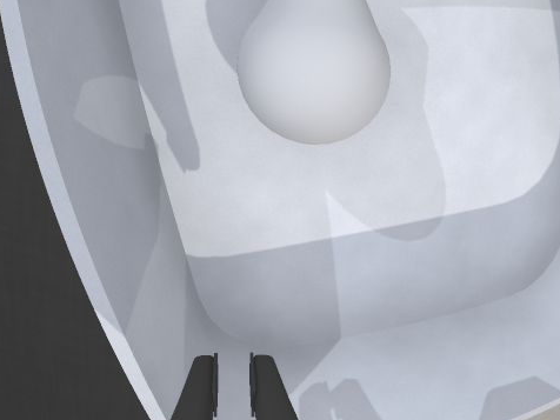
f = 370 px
1. How far is the bin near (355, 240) displaced sideways from the gripper fingers? Roughly is fine.
6 cm to the right
2. Determine which is closer to the fingertips between the bulb and point (41, 345).
the bulb
3. how far forward along the gripper's axis is the bin relative to the finger tips
Roughly is fine.
6 cm
4. Estimate how much forward motion is left before the fingertips draw even with point (1, 413). Roughly is fine.
9 cm
5. Operator check: point (1, 413) left or right of TCP?
left
6. How far vertically does point (1, 413) sit from the gripper's forward line, in the gripper's own frame? Roughly is fine.
16 cm down
